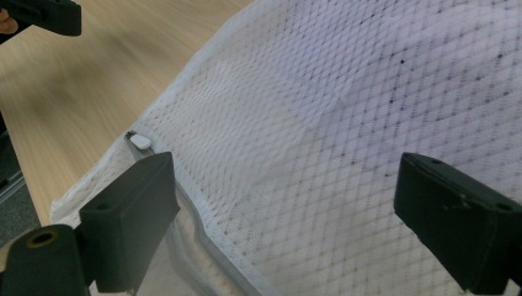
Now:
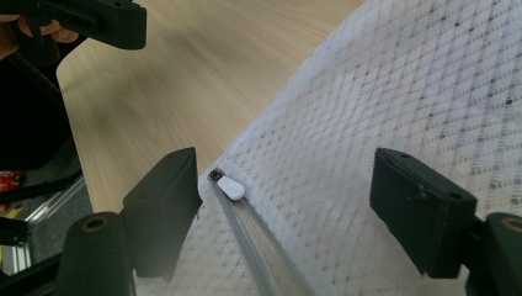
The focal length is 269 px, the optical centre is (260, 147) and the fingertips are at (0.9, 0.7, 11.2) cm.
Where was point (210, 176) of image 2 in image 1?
[126, 136]
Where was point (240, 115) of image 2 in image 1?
[153, 93]
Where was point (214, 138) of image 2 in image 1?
[132, 111]
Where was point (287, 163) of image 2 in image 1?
[182, 123]
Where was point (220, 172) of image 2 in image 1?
[134, 132]
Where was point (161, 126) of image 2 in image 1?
[90, 105]
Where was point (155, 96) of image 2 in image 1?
[86, 83]
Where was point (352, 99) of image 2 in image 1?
[226, 77]
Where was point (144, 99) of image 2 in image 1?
[76, 85]
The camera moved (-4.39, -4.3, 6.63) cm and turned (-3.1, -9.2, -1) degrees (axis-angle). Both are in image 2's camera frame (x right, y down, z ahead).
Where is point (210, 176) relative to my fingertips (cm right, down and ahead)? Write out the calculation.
In image 1: (126, 136)
Lens distortion: small
Corrected for the turn = (126, 136) rotated by (3.1, 9.2, 1) degrees = (176, 121)
Parallax in y = 121 - 176 = -55 px
Pixels from centre = 121 - 147 = -26 px
Depth = (focal length × move down - pixels from centre × move ahead) / parallax = (269 × (-4.3) - (-26) × 6.63) / (-55) = (-1156.7 - (-172.38)) / (-55) = -984.32 / (-55) = 17.9 cm
Right of the camera = (x - centre x) × depth / focal length = (210 - 260) × 17.9 / 269 = -3.3 cm
Down from the camera = (y - centre y) × depth / focal length = (176 - 147) × 17.9 / 269 = 1.9 cm
Offset = (right, down, depth) - fingertips = (-3.3, 1.9, 17.9) - (0.9, 0.7, 11.2) = (-4.2, 1.2, 6.7) cm
Is that point where the fingertips would close? no
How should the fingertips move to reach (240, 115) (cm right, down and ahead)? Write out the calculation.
In image 1: (153, 93)
Lens distortion: small
Corrected for the turn = (153, 93) rotated by (3.1, 9.2, 1) degrees = (200, 79)
Parallax in x = 200 - 240 = -40 px
Pixels from centre = 200 - 260 = -60 px
Depth = (focal length × move right - pixels from centre × move ahead) / parallax = (269 × (-4.39) - (-60) × 6.63) / (-40) = (-1180.91 - (-397.8)) / (-40) = -783.11 / (-40) = 19.6 cm
Right of the camera = (x - centre x) × depth / focal length = (240 - 260) × 19.6 / 269 = -1.5 cm
Down from the camera = (y - centre y) × depth / focal length = (115 - 147) × 19.6 / 269 = -2.3 cm
Offset = (right, down, depth) - fingertips = (-1.5, -2.3, 19.6) - (0.9, 0.7, 11.2) = (-2.4, -3.0, 8.4) cm
Is that point where the fingertips would close? no
